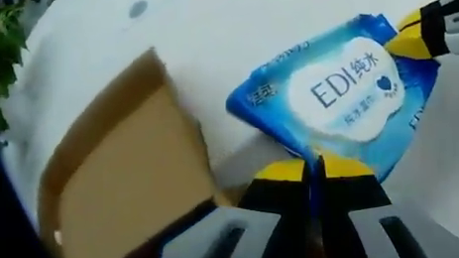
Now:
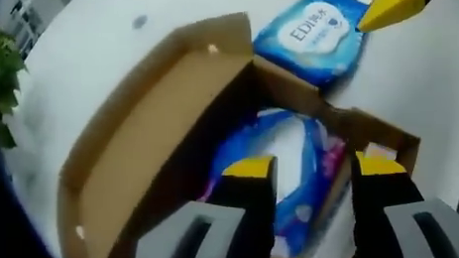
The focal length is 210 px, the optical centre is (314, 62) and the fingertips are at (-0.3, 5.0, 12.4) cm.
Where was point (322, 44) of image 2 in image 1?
[360, 123]
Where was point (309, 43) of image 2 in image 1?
[340, 116]
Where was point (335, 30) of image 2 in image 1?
[385, 100]
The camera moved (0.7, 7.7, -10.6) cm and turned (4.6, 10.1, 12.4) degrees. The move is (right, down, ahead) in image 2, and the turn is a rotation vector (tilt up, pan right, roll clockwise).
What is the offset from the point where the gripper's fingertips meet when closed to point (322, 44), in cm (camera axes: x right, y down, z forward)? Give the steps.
In image 1: (360, 123)
Lens distortion: small
With the camera's turn undone = (360, 123) rotated by (-4.6, -10.1, -12.4) degrees = (337, 132)
Shift in y = 132 - 44 = 88 px
Pixels from centre = 132 - 62 = 70 px
Depth = (focal length * move down - pixels from centre * move ahead) / shift = (210 * 7.7 - 70 * (-10.6)) / 88 = (1617 - (-742)) / 88 = 2359 / 88 = 26.8 cm
Right of the camera = (x - centre x) * depth / focal length = (322 - 314) * 26.8 / 210 = 1.0 cm
Down from the camera = (y - centre y) * depth / focal length = (44 - 62) * 26.8 / 210 = -2.3 cm
From the fingertips = (right, down, depth) - fingertips = (1.0, -2.3, 26.8) - (-0.3, 5.0, 12.4) = (1.3, -7.3, 14.4) cm
Would the fingertips close on that exact spot? no
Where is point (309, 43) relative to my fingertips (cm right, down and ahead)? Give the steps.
In image 1: (340, 116)
Lens distortion: small
With the camera's turn undone = (340, 116) rotated by (-4.6, -10.1, -12.4) degrees = (316, 131)
Shift in y = 131 - 43 = 88 px
Pixels from centre = 131 - 62 = 69 px
Depth = (focal length * move down - pixels from centre * move ahead) / shift = (210 * 7.7 - 69 * (-10.6)) / 88 = (1617 - (-731.4)) / 88 = 2348.4 / 88 = 26.7 cm
Right of the camera = (x - centre x) * depth / focal length = (309 - 314) * 26.7 / 210 = -0.6 cm
Down from the camera = (y - centre y) * depth / focal length = (43 - 62) * 26.7 / 210 = -2.4 cm
From the fingertips = (right, down, depth) - fingertips = (-0.6, -2.4, 26.7) - (-0.3, 5.0, 12.4) = (-0.3, -7.4, 14.3) cm
Would the fingertips close on that exact spot? no
